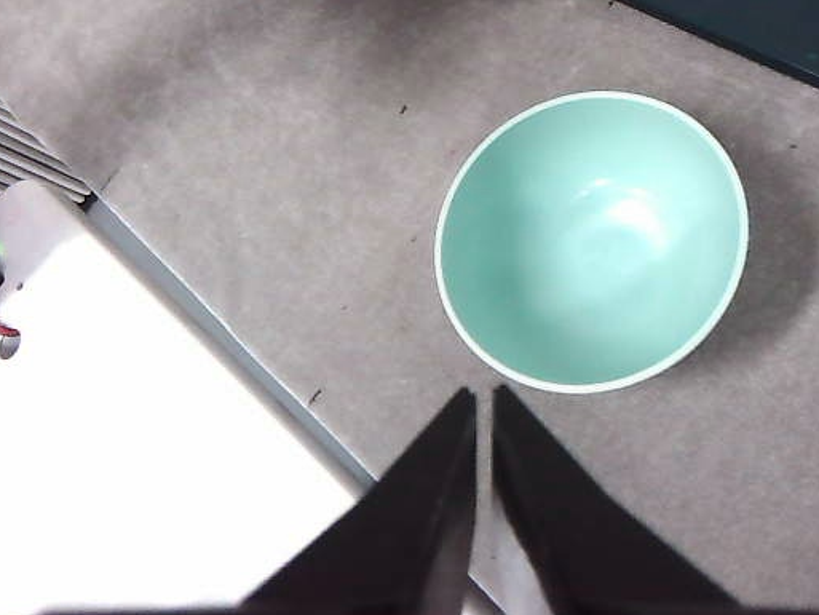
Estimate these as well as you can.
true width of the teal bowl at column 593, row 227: 120 millimeters
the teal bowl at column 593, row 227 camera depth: 328 millimeters
